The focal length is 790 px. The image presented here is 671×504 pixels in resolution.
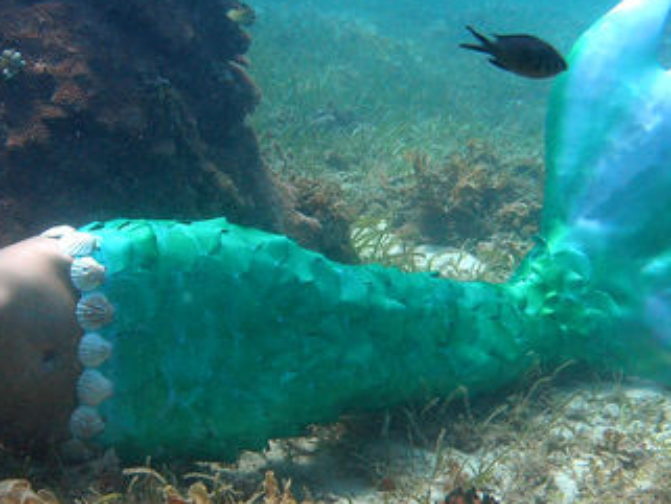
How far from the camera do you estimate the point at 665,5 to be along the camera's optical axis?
621 cm

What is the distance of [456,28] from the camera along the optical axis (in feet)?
71.3

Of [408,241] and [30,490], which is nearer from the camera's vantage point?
[30,490]

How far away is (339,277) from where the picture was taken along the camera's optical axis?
4735 mm

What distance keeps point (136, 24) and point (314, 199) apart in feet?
8.00

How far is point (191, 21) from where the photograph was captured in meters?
6.40

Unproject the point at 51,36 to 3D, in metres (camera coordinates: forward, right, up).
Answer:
(5.59, -2.08, 1.56)

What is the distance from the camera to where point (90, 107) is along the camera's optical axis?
5.48m

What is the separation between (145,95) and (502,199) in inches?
187

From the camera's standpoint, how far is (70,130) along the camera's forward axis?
5437 millimetres

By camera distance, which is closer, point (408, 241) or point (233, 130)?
point (233, 130)

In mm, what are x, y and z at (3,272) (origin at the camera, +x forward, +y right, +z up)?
(3834, -1698, -108)

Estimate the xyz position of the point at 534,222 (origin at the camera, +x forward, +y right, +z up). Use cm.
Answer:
(875, 206, 29)

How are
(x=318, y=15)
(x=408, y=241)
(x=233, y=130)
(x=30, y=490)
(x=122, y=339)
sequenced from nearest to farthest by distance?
1. (x=30, y=490)
2. (x=122, y=339)
3. (x=233, y=130)
4. (x=408, y=241)
5. (x=318, y=15)

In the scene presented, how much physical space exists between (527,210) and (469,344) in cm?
393

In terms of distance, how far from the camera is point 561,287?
5.80 m

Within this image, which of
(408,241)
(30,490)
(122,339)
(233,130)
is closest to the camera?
(30,490)

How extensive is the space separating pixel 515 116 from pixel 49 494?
12.6m

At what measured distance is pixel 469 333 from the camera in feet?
17.3

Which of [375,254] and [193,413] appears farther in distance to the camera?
[375,254]

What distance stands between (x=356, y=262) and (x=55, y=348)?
4105 mm

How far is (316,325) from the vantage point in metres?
4.60

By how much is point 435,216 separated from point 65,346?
542 centimetres
